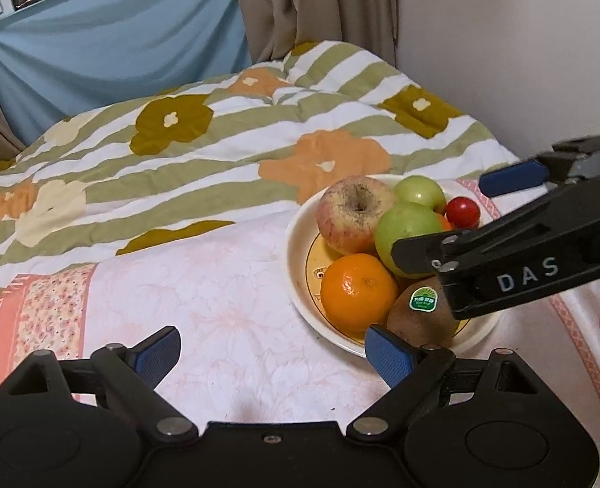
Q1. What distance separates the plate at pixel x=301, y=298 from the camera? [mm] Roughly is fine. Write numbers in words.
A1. Two hundred fifty millimetres.

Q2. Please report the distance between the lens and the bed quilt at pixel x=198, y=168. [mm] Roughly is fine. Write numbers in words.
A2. Seven hundred twenty-two millimetres.

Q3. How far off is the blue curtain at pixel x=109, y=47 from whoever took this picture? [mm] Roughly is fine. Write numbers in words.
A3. One thousand forty-one millimetres.

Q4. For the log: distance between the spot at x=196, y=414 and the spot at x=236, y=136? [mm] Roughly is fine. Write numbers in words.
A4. Six hundred seventy millimetres.

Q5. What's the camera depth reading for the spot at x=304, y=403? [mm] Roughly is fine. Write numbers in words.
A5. Two hundred twenty-five millimetres.

